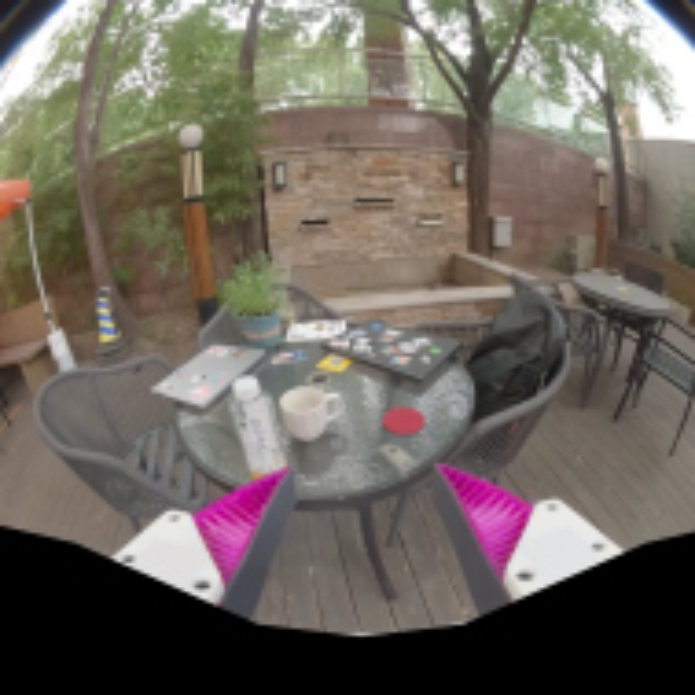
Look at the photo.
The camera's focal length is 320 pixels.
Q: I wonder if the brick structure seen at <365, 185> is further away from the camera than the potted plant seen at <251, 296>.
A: Yep
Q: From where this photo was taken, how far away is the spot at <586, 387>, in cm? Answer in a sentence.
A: The spot at <586, 387> has a depth from the camera of 164 cm.
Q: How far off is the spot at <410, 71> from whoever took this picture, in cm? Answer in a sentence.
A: By my estimate, the spot at <410, 71> is 252 cm from the camera.
